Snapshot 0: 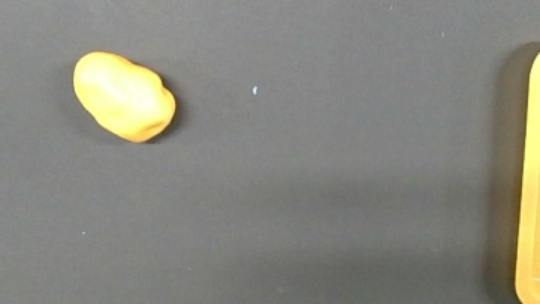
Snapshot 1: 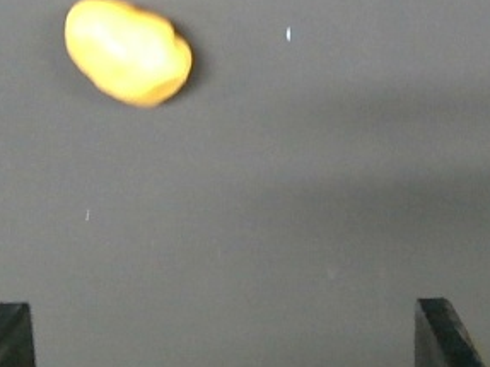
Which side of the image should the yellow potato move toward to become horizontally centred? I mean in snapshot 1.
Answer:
right
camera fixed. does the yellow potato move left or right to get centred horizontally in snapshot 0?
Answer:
right
